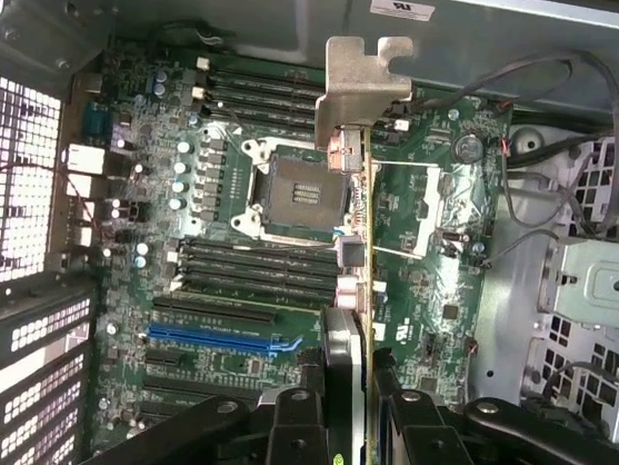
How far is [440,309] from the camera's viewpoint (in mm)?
333

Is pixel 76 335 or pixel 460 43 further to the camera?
pixel 76 335

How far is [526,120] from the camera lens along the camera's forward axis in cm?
33.6

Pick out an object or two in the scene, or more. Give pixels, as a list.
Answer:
- gpu (352, 253)
- green motherboard (436, 238)

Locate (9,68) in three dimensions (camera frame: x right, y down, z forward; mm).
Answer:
(-156, -85, 230)

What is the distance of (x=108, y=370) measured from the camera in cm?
33.7

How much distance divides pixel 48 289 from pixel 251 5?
22.1 cm

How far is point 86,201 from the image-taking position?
31.3 cm

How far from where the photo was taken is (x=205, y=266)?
0.326 metres

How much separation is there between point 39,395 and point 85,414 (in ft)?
0.250

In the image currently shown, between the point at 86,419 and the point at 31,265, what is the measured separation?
0.454 ft

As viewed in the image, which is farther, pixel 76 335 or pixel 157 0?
pixel 76 335

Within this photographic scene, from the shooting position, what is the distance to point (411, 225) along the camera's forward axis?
1.078 ft

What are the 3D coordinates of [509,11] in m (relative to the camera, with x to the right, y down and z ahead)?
(0.084, -0.092, 0.178)

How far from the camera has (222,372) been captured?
0.336 meters

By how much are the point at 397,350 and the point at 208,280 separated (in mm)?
153

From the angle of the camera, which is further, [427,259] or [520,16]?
[427,259]

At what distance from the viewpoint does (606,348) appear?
27.8cm
